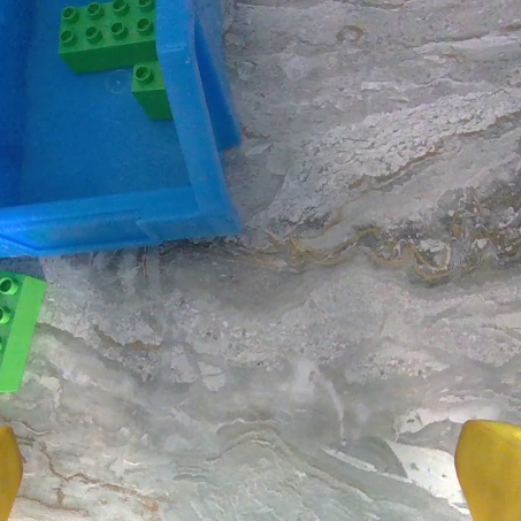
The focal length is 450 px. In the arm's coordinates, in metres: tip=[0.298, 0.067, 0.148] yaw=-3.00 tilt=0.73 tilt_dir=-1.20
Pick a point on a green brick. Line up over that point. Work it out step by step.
Green brick: at (4, 309)
Going straight down, the gripper lands at: (293, 417)
Error right in the image: about -0.147 m
Error up in the image: about 0.056 m
Image right, in the arm's axes = (cos(yaw), sin(yaw)) = (cos(-3.00), sin(-3.00)) = (-0.990, -0.141)
Image up, in the arm's axes = (-sin(yaw), cos(yaw)) = (0.141, -0.990)
Move = error right * image right + error up * image up = -0.147 * (-0.990, -0.141) + 0.056 * (0.141, -0.990) = (0.153, -0.035) m
New position = tip + move = (0.298, 0.067) + (0.153, -0.035) = (0.451, 0.032) m
Length of the move = sqrt(0.153^2 + (-0.035)^2) = 0.157 m
Lined up already (within 0.02 m)? 0.157 >= 0.02, so no
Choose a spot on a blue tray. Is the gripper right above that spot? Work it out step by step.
Blue tray: at (4, 154)
Going straight down, the gripper lands at: (293, 417)
Error right in the image: about -0.158 m
Error up in the image: about 0.150 m
Image right, in the arm's axes = (cos(yaw), sin(yaw)) = (cos(-3.00), sin(-3.00)) = (-0.990, -0.141)
Image up, in the arm's axes = (-sin(yaw), cos(yaw)) = (0.141, -0.990)
Move = error right * image right + error up * image up = -0.158 * (-0.990, -0.141) + 0.150 * (0.141, -0.990) = (0.178, -0.126) m
New position = tip + move = (0.298, 0.067) + (0.178, -0.126) = (0.476, -0.059) m
Length of the move = sqrt(0.178^2 + (-0.126)^2) = 0.218 m
Lined up (within 0.02 m)? 0.218 >= 0.02, so no
